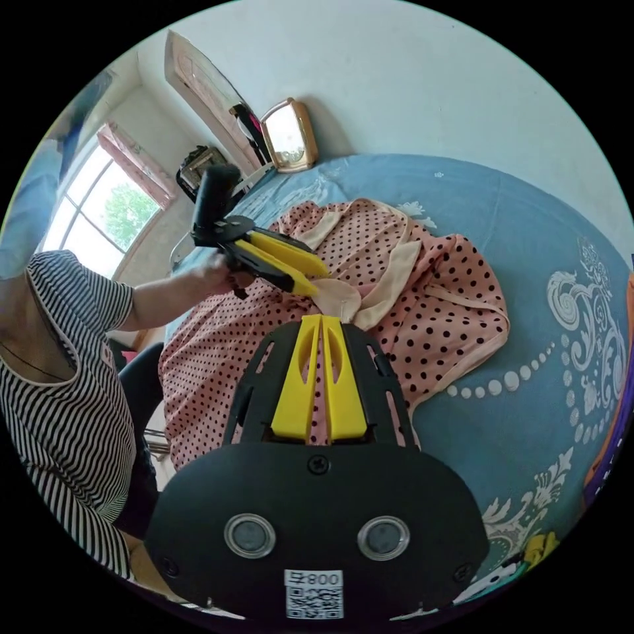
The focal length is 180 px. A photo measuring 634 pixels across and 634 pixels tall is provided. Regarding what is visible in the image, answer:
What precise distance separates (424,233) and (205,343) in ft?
1.75

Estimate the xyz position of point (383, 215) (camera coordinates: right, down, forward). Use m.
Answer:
(0.141, -0.233, 0.356)

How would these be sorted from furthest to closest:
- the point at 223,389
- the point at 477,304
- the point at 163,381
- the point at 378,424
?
the point at 163,381 → the point at 223,389 → the point at 477,304 → the point at 378,424

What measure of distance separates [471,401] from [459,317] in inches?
3.94

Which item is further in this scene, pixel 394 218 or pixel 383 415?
pixel 394 218

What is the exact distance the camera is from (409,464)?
4.3 centimetres

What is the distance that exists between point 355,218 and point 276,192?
2.164 ft

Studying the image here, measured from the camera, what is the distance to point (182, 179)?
66.96 inches

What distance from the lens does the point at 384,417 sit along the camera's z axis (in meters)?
0.06

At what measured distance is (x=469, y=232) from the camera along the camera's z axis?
0.24m

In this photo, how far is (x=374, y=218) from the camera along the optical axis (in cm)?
36.1

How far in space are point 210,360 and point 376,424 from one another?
42.8 cm

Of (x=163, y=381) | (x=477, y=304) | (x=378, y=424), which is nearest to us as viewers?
(x=378, y=424)

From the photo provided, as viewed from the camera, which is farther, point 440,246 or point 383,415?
point 440,246

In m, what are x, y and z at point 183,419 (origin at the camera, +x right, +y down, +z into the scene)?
(-0.308, 0.220, 0.318)

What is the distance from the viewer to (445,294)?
21.2cm

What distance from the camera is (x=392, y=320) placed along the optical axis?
231 millimetres

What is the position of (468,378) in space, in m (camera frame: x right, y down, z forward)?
(0.174, 0.066, 0.168)

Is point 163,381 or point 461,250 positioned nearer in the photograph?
point 461,250

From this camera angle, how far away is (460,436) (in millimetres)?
143

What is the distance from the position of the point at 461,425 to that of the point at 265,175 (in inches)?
59.54

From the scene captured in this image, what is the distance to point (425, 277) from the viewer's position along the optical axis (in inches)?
8.95

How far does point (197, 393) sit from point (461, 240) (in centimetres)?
53.6
